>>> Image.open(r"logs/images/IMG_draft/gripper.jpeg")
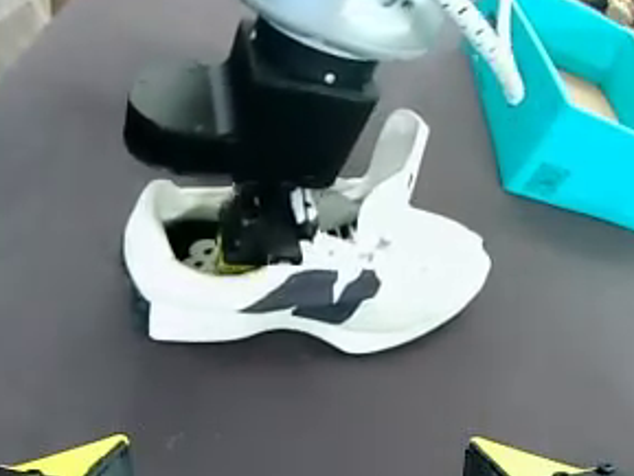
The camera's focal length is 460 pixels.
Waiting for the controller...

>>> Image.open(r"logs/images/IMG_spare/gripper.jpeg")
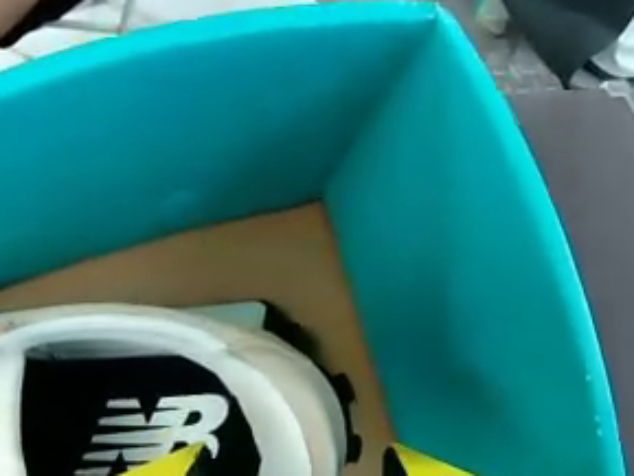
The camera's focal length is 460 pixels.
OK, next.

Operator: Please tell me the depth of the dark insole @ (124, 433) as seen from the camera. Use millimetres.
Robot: The dark insole @ (124, 433) sits about 144 mm away.
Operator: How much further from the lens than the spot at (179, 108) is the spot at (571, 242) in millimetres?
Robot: The spot at (571, 242) is 161 mm farther back.
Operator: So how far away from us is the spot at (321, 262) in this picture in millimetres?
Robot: That's 223 mm.
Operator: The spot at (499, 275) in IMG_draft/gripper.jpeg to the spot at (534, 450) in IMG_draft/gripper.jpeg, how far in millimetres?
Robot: Around 173 mm, point to point.
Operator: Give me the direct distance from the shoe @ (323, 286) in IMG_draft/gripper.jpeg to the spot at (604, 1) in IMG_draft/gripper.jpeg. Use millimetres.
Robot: My estimate is 4872 mm.
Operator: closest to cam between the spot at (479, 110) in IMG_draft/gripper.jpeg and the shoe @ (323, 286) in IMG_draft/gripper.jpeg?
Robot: The shoe @ (323, 286) in IMG_draft/gripper.jpeg sits closer.
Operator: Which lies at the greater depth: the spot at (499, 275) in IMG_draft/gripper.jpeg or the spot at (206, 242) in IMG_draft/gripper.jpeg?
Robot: My answer is the spot at (499, 275) in IMG_draft/gripper.jpeg.
